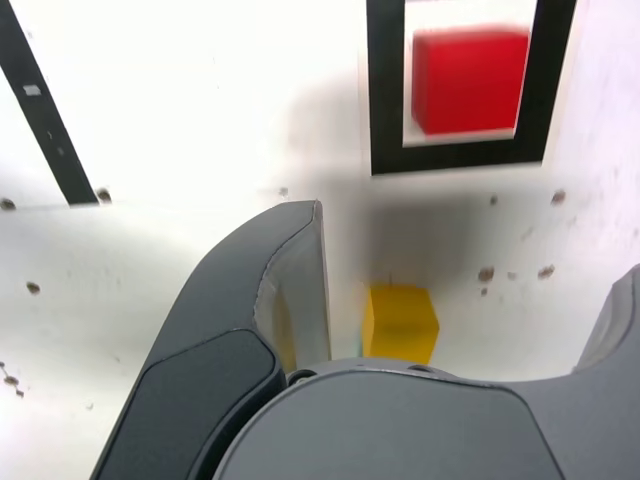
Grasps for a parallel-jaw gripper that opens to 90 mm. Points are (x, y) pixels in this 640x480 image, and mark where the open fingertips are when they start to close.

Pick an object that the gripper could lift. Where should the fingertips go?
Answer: [[375, 120], [543, 29]]

